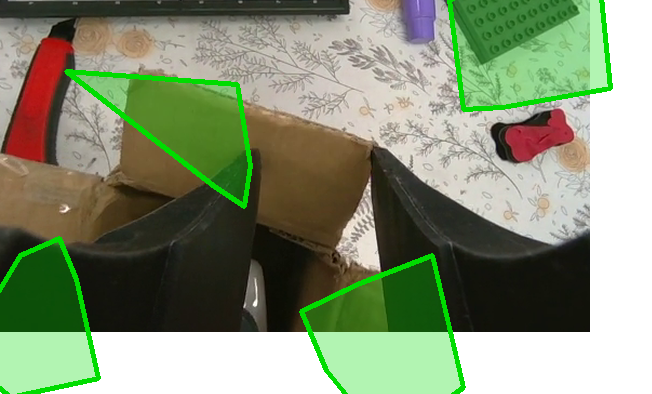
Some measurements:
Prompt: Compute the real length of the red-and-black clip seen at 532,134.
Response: roughly 80 mm

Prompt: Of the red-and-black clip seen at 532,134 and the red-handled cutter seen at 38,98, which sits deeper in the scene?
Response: the red-and-black clip

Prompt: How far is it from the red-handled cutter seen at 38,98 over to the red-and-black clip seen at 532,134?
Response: roughly 451 mm

